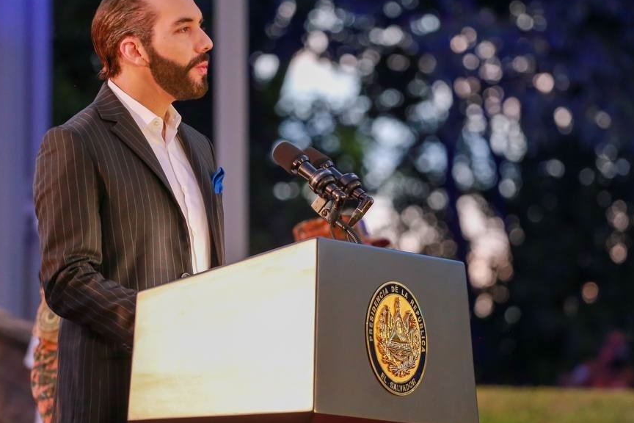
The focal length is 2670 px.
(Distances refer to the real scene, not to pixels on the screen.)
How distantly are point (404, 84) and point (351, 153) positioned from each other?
1.04 m

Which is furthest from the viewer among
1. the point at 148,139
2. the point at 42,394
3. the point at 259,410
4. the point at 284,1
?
the point at 284,1

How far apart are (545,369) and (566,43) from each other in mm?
6445

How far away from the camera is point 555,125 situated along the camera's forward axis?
78.2 feet

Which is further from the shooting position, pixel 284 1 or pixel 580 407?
pixel 284 1

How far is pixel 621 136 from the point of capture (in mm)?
22658

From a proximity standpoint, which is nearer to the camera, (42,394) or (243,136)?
(42,394)

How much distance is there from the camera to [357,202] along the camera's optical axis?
4589mm

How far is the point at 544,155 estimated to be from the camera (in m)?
29.2

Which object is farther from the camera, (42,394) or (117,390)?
(42,394)

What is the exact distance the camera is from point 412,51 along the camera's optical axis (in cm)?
2701

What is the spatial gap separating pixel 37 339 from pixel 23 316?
801 centimetres

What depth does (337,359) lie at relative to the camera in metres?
3.82

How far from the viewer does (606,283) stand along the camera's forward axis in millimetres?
28102

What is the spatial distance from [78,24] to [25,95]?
7.74 metres

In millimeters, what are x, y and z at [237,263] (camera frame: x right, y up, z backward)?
(-119, -77, -4002)

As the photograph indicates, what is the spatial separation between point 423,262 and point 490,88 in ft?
70.2

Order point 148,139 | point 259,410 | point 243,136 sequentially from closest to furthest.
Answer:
point 259,410 → point 148,139 → point 243,136

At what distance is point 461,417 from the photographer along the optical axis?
13.7 feet

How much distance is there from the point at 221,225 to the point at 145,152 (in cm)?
31

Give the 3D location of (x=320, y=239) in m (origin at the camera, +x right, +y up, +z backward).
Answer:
(0.00, -0.04, -3.84)

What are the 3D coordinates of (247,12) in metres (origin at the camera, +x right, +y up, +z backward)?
(-0.66, 1.90, -25.53)

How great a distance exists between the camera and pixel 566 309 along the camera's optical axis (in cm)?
2817
